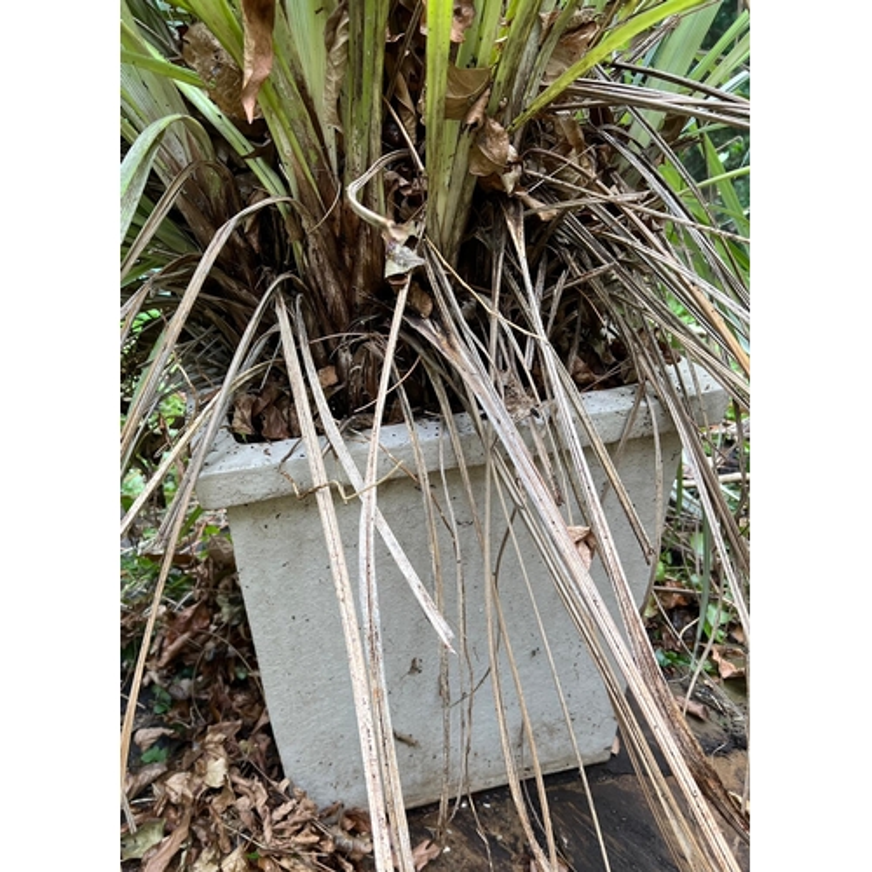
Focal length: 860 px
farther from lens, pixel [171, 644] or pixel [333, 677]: pixel [171, 644]
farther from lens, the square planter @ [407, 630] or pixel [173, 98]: the square planter @ [407, 630]
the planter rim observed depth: 24.7 in
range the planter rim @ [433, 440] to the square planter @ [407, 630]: 6.8 in
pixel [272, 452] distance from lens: 23.9 in
